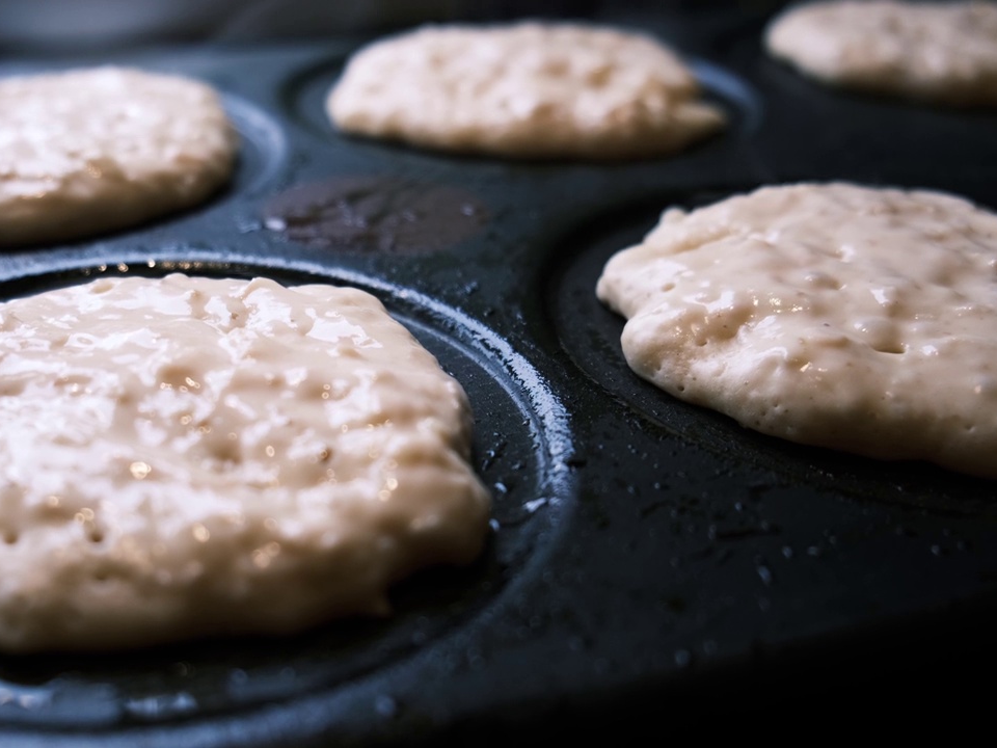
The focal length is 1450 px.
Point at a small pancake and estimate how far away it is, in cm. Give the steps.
Position in the image: (522, 90)
Edges: (334, 86), (722, 114)
Apparent span = √((722 - 334)² + (114 - 86)²) = 389 px
Real span ≈ 7.2 cm
Depth = focal length · real span / apparent span = 1450 · 7.2 / 389 = 26.8 cm
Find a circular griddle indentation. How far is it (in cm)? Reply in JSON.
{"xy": [120, 683], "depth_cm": 14.2}
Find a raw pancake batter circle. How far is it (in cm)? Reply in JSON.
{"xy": [138, 462], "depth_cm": 15.5}
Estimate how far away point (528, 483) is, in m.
0.17
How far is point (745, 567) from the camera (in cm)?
15.4
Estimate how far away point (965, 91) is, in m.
0.29
